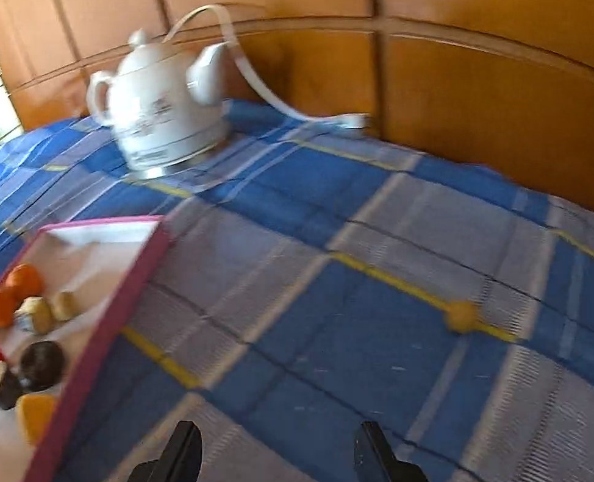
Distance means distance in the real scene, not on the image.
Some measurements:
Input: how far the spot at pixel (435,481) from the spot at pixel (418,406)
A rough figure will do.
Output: 5 centimetres.
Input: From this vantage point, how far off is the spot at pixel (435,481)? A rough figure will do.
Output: 17 centimetres.
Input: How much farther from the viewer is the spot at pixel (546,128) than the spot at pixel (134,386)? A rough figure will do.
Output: 11 centimetres.
